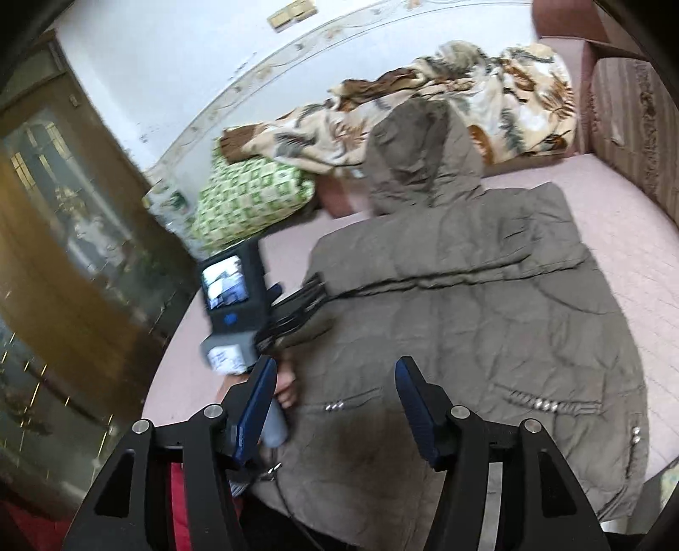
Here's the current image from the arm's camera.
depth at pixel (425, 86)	52.2 centimeters
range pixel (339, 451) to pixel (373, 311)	20.6 centimeters
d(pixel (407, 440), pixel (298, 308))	18.1 centimeters
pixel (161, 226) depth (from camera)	108.7 centimeters
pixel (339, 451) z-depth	26.3 centimeters
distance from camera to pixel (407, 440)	23.4 centimeters
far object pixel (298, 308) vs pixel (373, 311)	pixel (373, 311)
